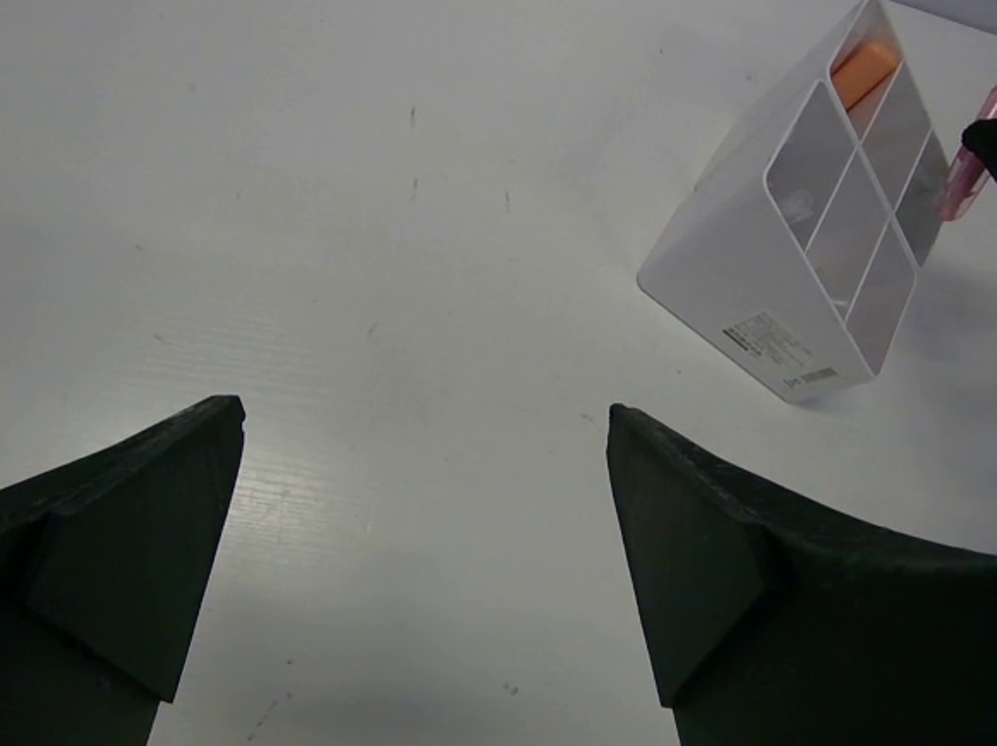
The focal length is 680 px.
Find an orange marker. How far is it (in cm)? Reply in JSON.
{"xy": [872, 60], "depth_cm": 42.7}
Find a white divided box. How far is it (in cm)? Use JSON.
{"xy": [797, 247], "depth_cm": 35.2}
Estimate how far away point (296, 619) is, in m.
0.34
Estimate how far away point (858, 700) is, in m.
0.06
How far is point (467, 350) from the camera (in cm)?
41.2
